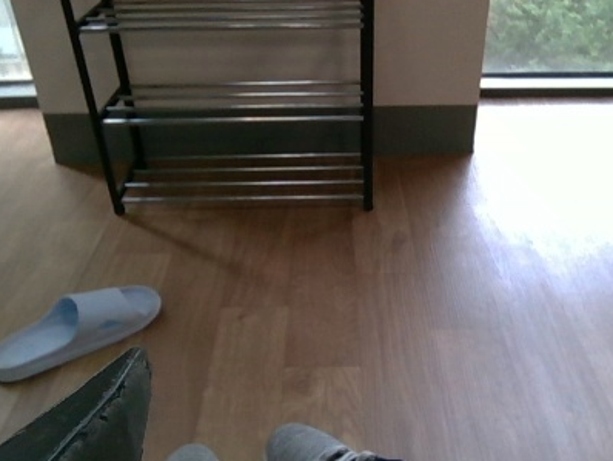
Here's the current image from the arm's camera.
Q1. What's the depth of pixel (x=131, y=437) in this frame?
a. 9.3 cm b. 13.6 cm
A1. a

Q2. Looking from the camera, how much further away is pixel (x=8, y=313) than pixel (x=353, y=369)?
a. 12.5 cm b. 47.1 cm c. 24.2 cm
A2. a

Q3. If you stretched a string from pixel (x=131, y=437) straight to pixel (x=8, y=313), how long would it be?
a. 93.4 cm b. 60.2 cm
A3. a

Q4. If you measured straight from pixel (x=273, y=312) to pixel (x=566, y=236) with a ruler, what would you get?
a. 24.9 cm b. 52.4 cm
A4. b

